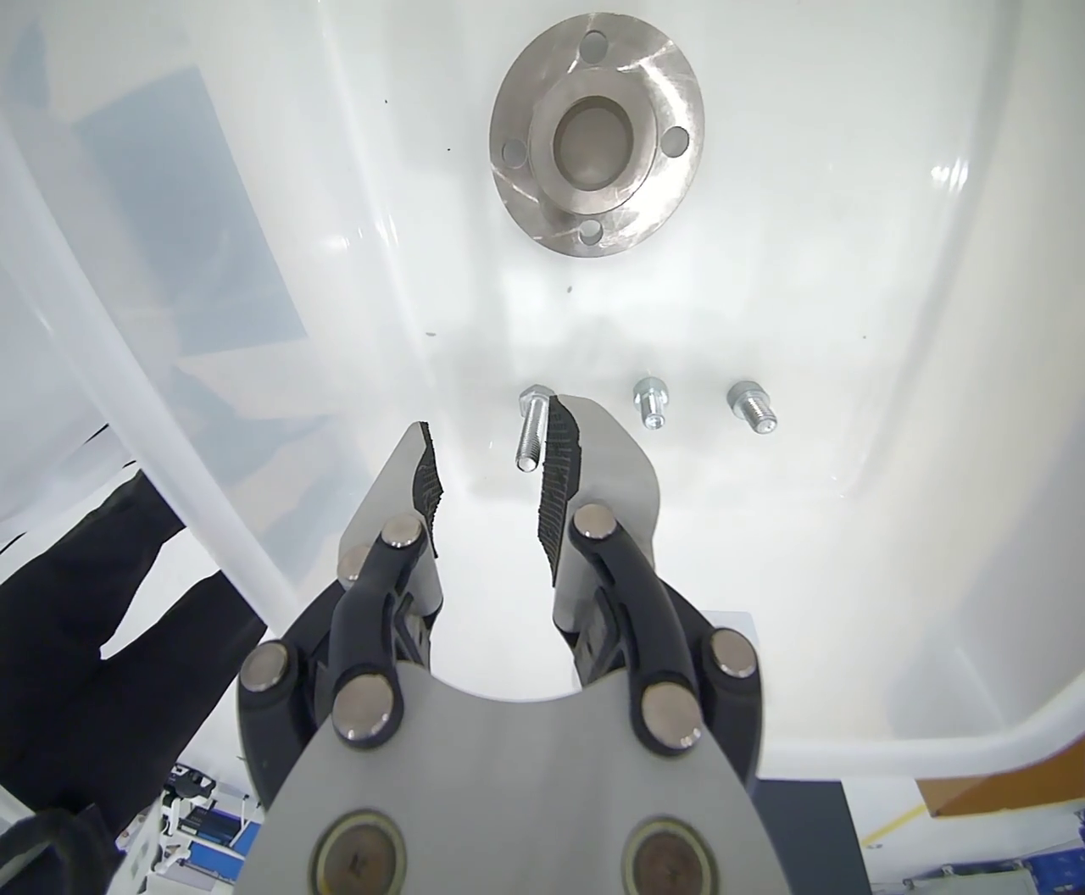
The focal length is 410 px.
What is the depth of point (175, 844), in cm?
361.2
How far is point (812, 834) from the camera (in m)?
0.645
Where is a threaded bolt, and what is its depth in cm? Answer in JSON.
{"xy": [748, 399], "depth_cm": 13.8}
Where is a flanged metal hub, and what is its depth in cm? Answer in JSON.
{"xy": [597, 125], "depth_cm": 9.3}
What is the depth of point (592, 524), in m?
0.085
